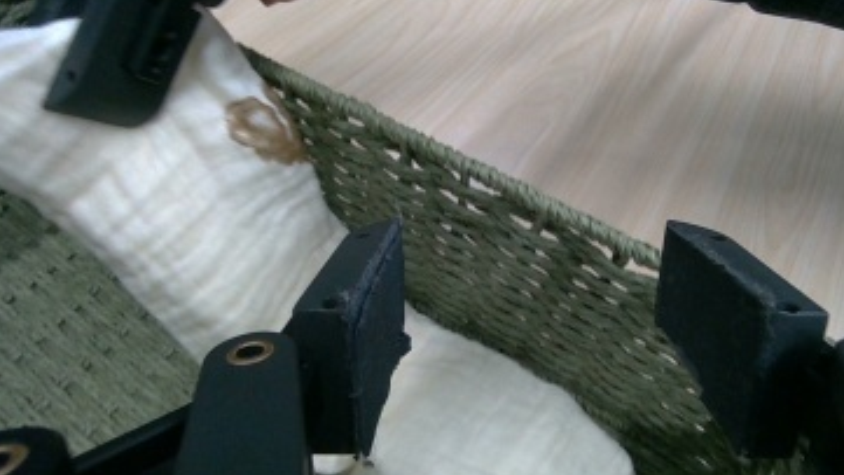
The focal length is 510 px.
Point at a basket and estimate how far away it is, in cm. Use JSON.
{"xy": [527, 277], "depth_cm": 18.7}
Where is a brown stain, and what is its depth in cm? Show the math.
Location: (260, 122)
Edge pixels: (246, 100), (276, 160)
Size in the image = √((276 − 246)² + (160 − 100)²) = 67 px
Actual size ≈ 2.2 cm
Depth = focal length × actual size ÷ size in the image = 510 × 2.2 ÷ 67 = 16.7 cm
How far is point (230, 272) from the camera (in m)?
0.166
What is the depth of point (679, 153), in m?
0.347
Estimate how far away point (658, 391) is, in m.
0.187
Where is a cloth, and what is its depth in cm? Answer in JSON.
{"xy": [183, 195], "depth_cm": 15.5}
